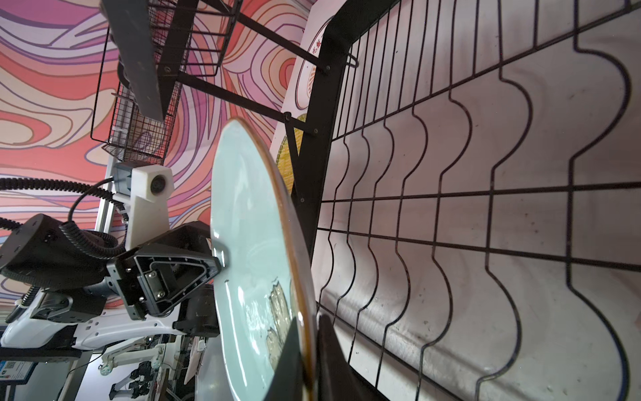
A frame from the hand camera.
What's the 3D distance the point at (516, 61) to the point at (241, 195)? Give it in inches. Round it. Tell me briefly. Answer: The distance from the point at (516, 61) to the point at (241, 195) is 9 inches.
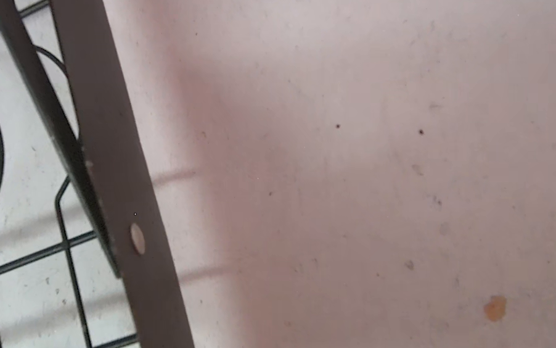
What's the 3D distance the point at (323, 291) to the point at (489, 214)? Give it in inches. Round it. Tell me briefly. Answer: The distance from the point at (323, 291) to the point at (489, 214) is 2 inches.
